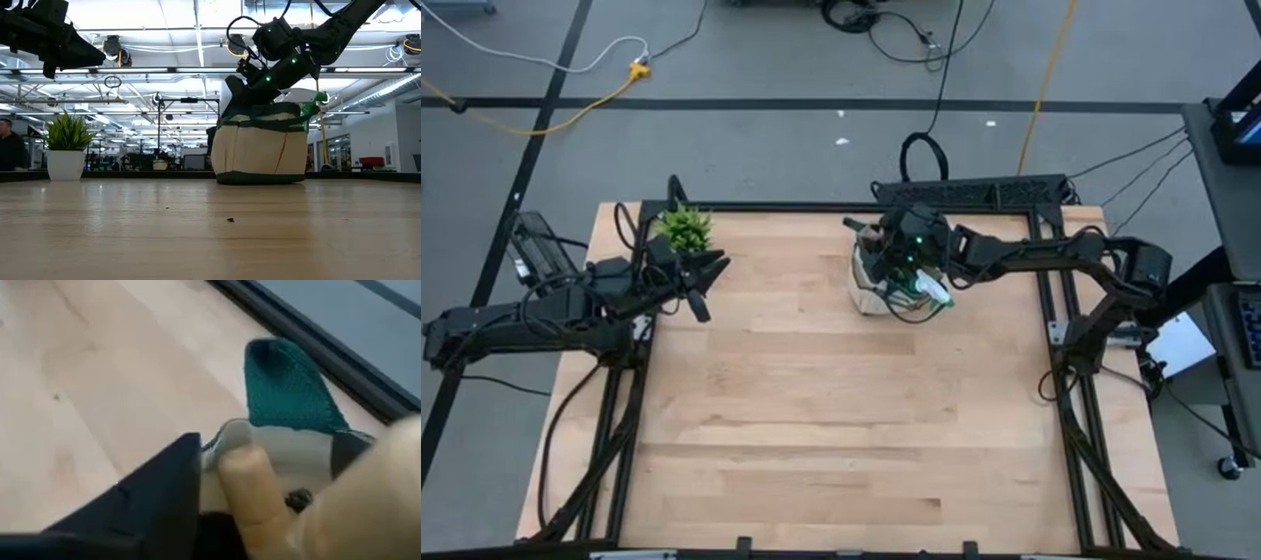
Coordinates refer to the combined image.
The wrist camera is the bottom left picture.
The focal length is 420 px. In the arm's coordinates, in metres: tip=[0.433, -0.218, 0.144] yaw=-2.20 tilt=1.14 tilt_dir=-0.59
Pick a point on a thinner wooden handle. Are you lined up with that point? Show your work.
Thinner wooden handle: at (246, 485)
Where the gripper would land if it went straight down: (263, 455)
Error right in the picture ≈ -0.005 m
Error up in the picture ≈ -0.009 m
Picture right, in the arm's axes = (cos(yaw), sin(yaw)) = (cos(-2.20), sin(-2.20)) = (-0.589, -0.808)
Picture up, in the arm's axes = (-sin(yaw), cos(yaw)) = (0.808, -0.589)
Move = error right × picture right + error up × picture up = -0.005 × (-0.589, -0.808) + (-0.009) × (0.808, -0.589) = (-0.004, 0.009) m
Goal = tip + move = (0.433, -0.218) + (-0.004, 0.009) = (0.429, -0.209) m
Length of the move = √((-0.004)² + 0.009²) = 0.010 m
Lined up (within 0.02 m)? 0.010 < 0.02, so yes
